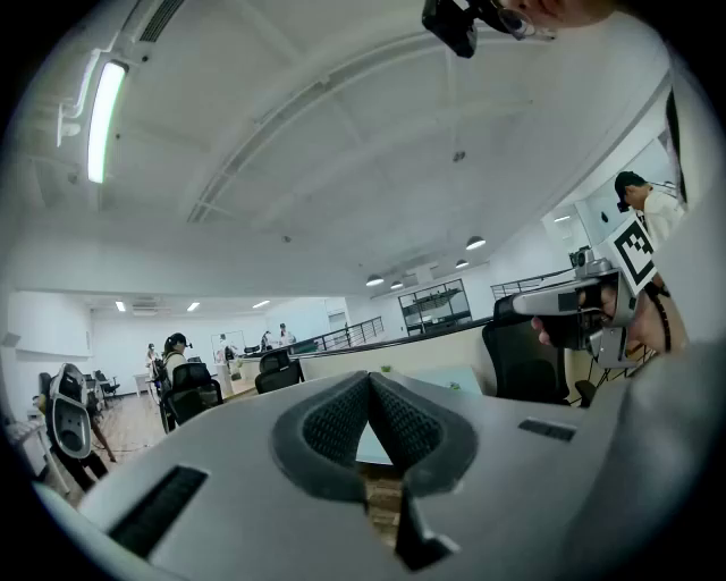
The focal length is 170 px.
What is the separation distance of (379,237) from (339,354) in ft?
12.436

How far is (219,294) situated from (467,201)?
552.8cm

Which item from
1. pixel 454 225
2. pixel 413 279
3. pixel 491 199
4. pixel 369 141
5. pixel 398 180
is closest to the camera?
pixel 369 141

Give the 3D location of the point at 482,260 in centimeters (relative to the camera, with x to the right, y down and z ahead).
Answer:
(542.7, -130.6, 704.3)

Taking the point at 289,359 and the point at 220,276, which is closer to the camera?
the point at 289,359

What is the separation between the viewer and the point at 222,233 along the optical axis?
8.325 feet

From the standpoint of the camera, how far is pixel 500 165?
2397mm

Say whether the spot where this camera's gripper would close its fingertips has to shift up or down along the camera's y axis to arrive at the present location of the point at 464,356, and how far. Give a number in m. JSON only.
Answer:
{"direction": "down", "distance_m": 0.456}

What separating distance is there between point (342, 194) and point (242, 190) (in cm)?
174.0

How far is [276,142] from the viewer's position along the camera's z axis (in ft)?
5.486

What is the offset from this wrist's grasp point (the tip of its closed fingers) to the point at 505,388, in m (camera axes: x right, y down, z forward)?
(0.863, 0.576, 0.695)

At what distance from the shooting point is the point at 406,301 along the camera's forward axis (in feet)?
25.671

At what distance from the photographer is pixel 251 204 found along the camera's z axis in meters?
2.541

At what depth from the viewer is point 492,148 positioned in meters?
2.060

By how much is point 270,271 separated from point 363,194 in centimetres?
251.7

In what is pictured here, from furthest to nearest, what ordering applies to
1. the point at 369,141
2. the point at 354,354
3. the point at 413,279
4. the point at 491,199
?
the point at 413,279, the point at 491,199, the point at 369,141, the point at 354,354

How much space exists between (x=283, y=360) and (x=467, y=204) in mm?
4814

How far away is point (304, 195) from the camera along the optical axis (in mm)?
2779

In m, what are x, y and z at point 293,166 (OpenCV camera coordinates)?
(-1.093, -1.834, 2.133)

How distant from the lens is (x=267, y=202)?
2644 millimetres

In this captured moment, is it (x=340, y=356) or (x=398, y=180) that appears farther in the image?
(x=398, y=180)

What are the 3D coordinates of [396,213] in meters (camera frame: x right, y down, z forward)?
(0.704, -1.738, 3.768)

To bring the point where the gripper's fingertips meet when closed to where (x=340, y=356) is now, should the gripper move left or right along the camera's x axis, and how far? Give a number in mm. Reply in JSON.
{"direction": "left", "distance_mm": 242}

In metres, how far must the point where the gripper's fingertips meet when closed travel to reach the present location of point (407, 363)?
1.330

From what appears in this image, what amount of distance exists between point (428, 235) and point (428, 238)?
0.786 ft

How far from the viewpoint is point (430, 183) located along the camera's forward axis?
116.28 inches

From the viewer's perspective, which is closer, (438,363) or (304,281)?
(438,363)
